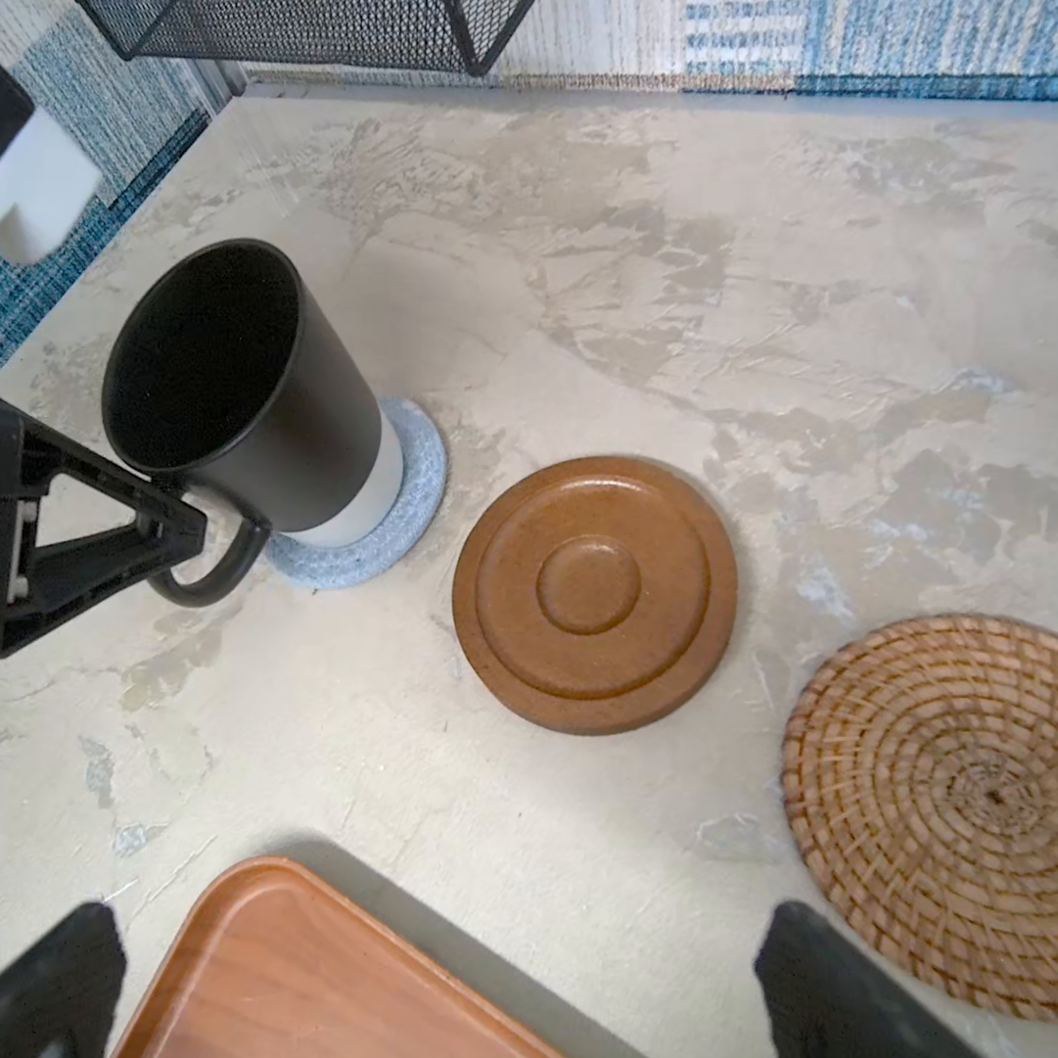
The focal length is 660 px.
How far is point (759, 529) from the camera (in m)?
0.256
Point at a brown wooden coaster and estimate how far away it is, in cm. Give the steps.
Position in the image: (599, 577)
Endpoints: (453, 595), (736, 595)
Span in pixels = 736 − 453 = 283 px
Actual span ≈ 10.7 cm
Depth = focal length × actual span / span in pixels = 660 × 10.7 / 283 = 25.0 cm
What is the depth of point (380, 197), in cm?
43.9
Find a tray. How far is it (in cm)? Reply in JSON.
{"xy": [305, 1047], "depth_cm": 22.7}
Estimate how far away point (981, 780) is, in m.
0.197
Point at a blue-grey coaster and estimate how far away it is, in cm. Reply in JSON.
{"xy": [311, 566], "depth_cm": 31.1}
